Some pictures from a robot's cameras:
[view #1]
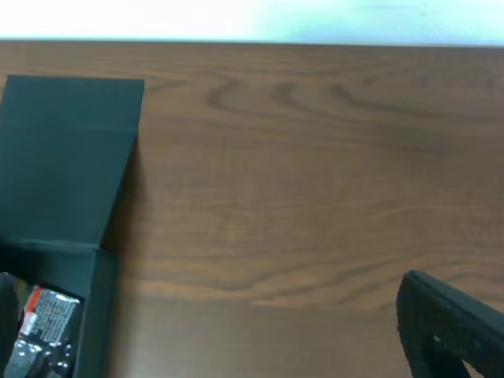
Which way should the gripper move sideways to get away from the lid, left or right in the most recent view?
right
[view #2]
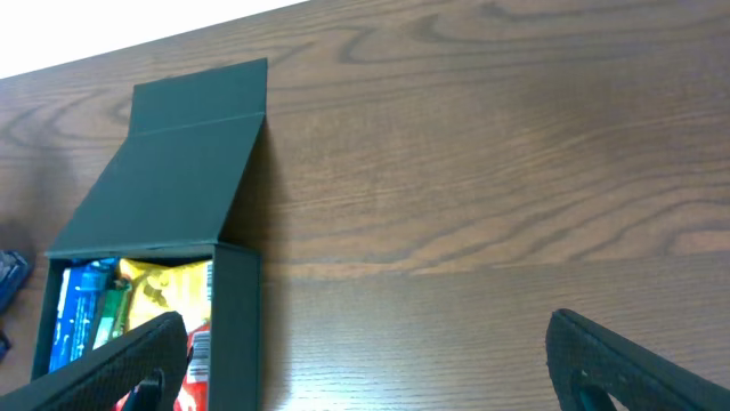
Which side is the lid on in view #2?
left
